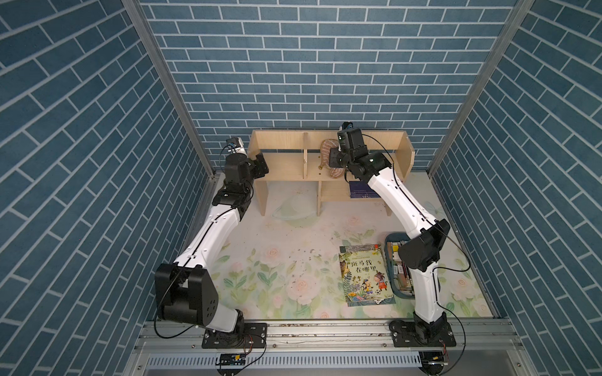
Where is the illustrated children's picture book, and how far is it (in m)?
(367, 283), 0.850 m
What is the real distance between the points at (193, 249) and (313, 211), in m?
0.64
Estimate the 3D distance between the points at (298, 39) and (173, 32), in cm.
42.1
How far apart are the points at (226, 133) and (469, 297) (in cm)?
119.6
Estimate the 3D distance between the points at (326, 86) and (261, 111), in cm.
29.5
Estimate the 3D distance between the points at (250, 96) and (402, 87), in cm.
61.0
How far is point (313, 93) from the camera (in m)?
0.94
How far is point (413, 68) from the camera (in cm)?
86.4
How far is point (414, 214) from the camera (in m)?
0.54
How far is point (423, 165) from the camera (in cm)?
124.6
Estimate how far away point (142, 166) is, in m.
0.76
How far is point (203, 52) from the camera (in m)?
0.82
